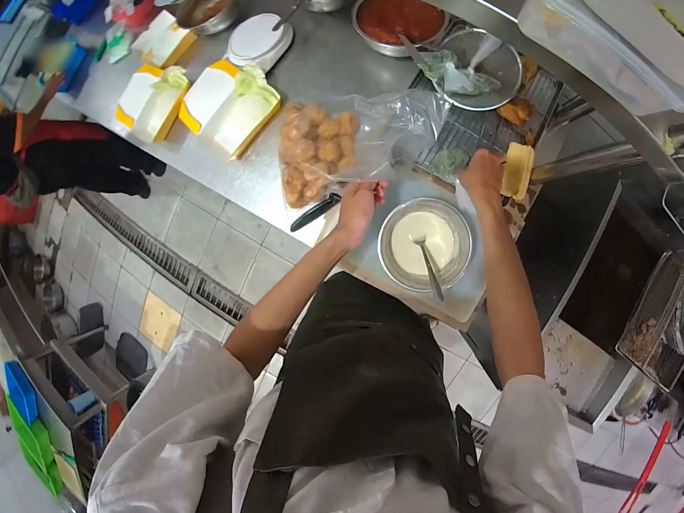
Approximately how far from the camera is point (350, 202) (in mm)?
491

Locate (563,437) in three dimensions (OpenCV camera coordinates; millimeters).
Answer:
(231, 193, 232)

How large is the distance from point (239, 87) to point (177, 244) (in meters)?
1.35

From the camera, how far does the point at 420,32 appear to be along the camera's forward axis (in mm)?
512

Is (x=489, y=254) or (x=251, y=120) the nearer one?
(x=489, y=254)

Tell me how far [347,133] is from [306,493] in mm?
598

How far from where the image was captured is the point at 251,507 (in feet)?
0.50

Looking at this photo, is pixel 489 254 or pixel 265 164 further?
pixel 265 164

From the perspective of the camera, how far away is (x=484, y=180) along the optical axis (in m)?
0.48

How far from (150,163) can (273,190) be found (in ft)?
4.78

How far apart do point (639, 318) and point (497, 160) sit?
0.55 metres

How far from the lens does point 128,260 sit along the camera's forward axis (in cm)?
170.3

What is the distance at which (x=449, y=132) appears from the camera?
0.60m

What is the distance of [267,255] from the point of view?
1.57 m

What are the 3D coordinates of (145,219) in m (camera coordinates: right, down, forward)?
(-1.262, -0.259, 1.715)

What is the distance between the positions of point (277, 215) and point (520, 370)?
546 millimetres

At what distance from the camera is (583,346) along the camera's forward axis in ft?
2.15

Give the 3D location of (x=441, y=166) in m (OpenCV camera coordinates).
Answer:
(0.177, -0.170, 0.549)

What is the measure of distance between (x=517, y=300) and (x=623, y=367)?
69.1 centimetres

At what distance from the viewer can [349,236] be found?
19.03 inches
